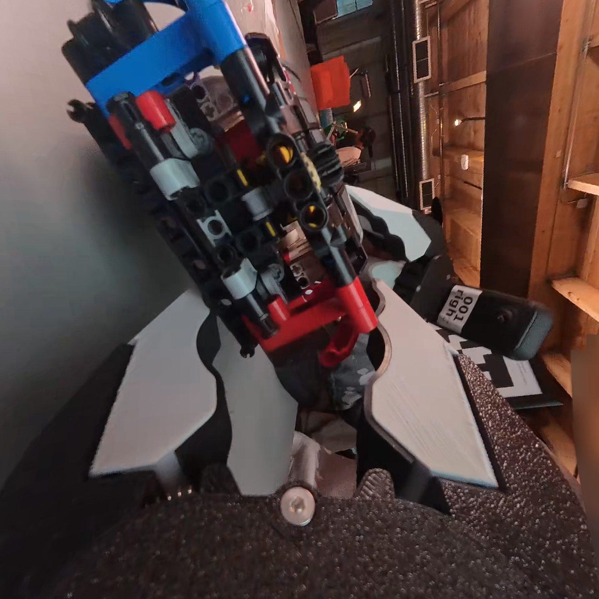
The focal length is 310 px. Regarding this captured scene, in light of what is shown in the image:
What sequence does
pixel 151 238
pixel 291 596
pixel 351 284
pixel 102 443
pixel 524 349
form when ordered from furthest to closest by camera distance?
pixel 524 349
pixel 151 238
pixel 351 284
pixel 102 443
pixel 291 596

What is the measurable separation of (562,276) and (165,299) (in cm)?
523.7

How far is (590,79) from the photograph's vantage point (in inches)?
121.06

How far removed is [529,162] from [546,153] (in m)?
0.164

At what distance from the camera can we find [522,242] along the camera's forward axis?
3890 mm

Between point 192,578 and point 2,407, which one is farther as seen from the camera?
point 2,407

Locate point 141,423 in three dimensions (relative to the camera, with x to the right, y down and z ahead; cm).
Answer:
(-3.6, 2.8, 6.8)

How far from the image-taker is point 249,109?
0.261 feet

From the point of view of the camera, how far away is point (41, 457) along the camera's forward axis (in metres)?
0.060

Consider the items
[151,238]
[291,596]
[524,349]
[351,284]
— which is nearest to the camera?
[291,596]

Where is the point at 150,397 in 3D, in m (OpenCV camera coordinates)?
(-0.037, 0.024, 0.074)

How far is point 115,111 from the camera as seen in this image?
81mm

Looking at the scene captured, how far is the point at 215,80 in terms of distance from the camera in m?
0.089

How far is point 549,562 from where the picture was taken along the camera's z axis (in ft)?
0.158

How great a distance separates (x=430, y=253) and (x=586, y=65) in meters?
4.396

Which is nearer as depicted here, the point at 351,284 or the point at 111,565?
the point at 111,565

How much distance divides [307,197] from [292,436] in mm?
311

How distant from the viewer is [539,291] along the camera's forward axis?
4102 millimetres

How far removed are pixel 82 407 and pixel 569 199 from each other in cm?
486.2

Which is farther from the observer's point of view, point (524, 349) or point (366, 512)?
point (524, 349)

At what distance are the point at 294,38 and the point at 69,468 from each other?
3.816ft

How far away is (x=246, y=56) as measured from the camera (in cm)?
7.5

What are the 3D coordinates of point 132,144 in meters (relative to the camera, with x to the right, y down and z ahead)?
(-0.046, -0.042, 0.085)
